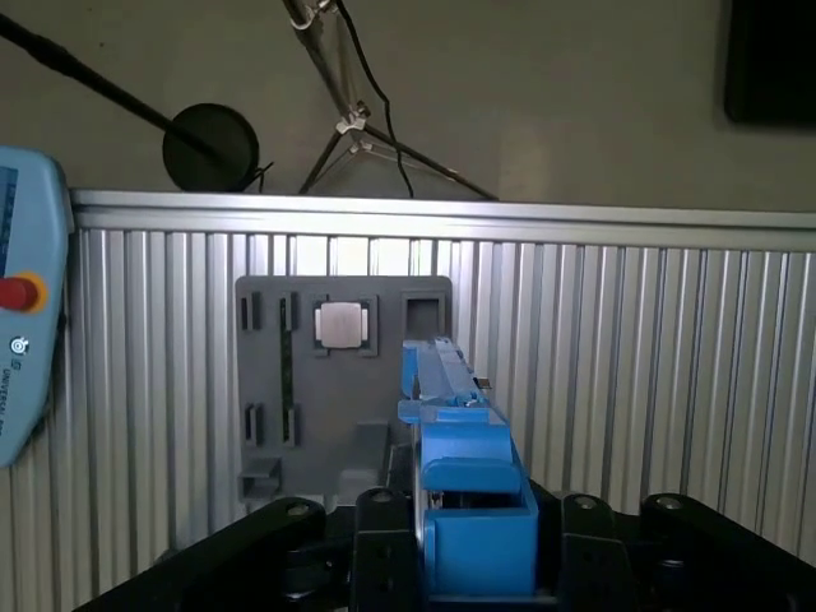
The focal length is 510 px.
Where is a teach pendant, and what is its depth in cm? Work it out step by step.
Position in the image: (21, 330)
Edges: (36, 152), (36, 425)
Apparent size = 425 - 152 = 273 px
True size ~ 24.9 cm
Depth = focal length * true size / apparent size = 510 * 24.9 / 273 = 46.5 cm
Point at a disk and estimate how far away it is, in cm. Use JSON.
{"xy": [341, 325], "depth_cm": 46.7}
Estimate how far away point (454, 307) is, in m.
0.49
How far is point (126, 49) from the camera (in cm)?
126.9
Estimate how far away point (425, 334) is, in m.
0.48
